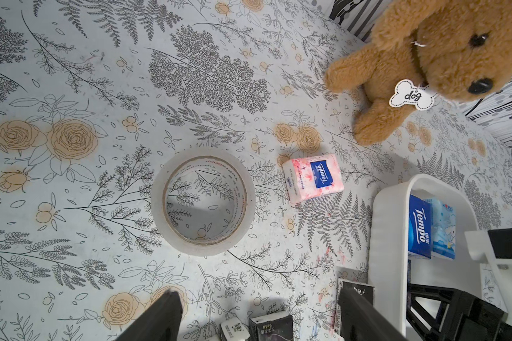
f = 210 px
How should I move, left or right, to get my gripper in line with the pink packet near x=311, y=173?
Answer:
right
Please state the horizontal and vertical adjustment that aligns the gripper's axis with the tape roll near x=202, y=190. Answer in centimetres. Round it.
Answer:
left 6 cm and down 3 cm
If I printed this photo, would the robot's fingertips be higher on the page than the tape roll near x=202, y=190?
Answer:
no
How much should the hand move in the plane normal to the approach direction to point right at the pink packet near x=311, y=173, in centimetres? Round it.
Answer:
right 7 cm and down 2 cm
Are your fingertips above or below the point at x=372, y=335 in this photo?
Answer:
above
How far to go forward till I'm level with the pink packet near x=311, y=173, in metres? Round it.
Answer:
roughly 0.18 m
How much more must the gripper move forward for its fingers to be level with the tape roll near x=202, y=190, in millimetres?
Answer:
roughly 147 mm
